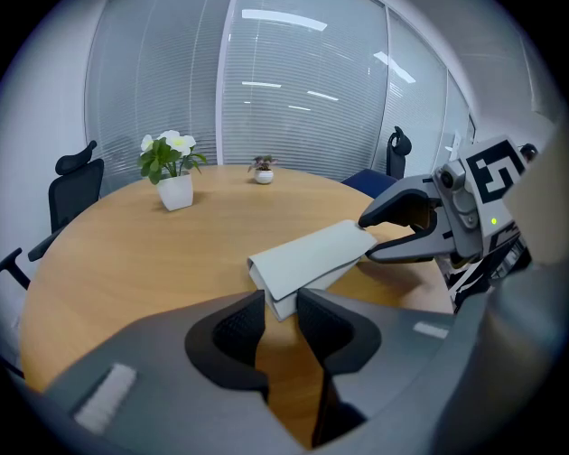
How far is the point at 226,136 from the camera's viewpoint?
2.105 ft

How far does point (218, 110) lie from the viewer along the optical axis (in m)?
0.53

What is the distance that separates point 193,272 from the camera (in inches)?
5.19

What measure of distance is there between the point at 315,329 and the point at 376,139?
49.55 inches

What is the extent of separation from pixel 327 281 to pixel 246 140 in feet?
2.71

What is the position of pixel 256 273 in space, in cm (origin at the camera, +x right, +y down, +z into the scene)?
(-2.7, 4.4, 12.6)

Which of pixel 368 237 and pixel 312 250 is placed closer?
pixel 312 250

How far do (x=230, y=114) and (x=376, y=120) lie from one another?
3.275 feet

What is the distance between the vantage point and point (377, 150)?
0.86 metres

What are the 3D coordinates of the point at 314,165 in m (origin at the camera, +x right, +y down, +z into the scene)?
(0.206, -0.420, 0.861)

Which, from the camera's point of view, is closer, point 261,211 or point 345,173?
point 261,211

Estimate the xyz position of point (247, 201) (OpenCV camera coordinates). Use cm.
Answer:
(-8.3, -5.8, 29.8)

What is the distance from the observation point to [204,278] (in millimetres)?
128

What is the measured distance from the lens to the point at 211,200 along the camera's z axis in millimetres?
284

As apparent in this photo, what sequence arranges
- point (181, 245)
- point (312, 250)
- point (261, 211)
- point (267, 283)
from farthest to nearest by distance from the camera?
1. point (261, 211)
2. point (181, 245)
3. point (312, 250)
4. point (267, 283)

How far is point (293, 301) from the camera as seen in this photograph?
0.390 ft

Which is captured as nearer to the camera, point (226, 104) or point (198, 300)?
point (198, 300)

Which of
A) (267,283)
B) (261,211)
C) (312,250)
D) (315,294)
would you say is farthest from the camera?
(261,211)

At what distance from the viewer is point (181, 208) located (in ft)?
0.79

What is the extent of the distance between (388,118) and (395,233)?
3.700ft

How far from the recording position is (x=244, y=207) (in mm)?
273

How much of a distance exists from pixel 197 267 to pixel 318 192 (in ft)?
1.22

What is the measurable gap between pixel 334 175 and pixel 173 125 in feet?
3.59
